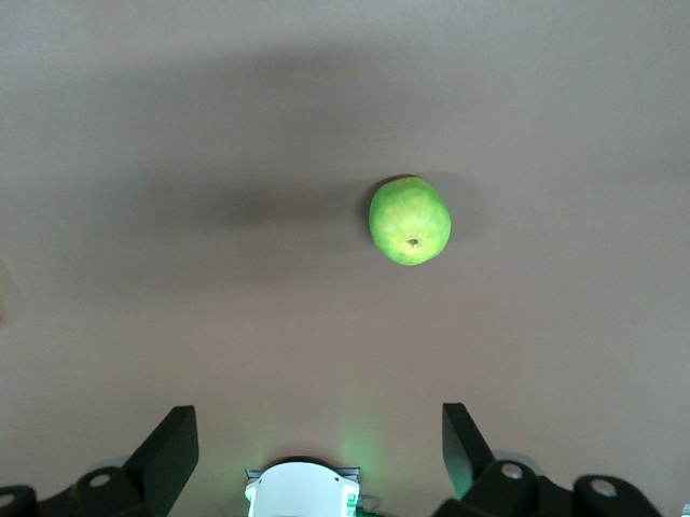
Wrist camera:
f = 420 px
- fingers to the apple located at (410,220) how far
(in cm) Reply in plain English.
- It's 23.8cm.
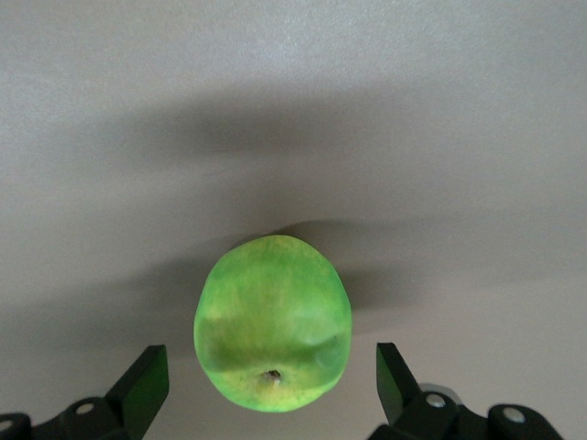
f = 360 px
- fingers to the round bright green apple located at (272,324) how far
(in cm) Reply in plain English.
- It's 2.2cm.
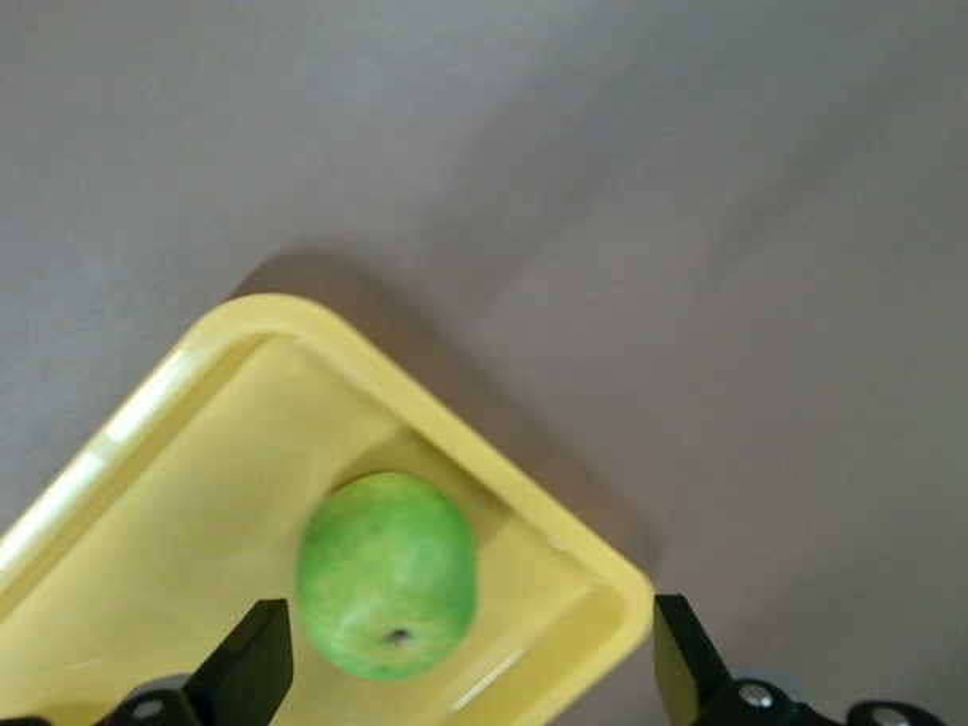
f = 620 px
- fingers to the apple located at (386,575) how far
(in cm) Reply in plain English.
- It's 8.0cm.
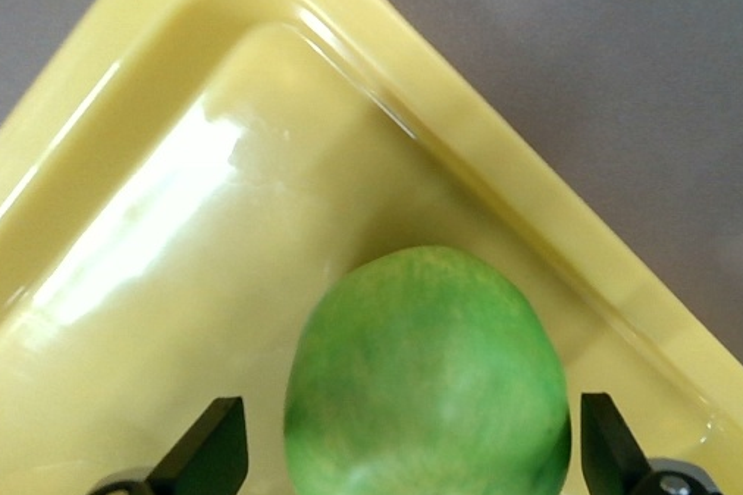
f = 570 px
- fingers to the apple located at (426,397) how far
(in cm) Reply in plain English.
- It's 4.4cm.
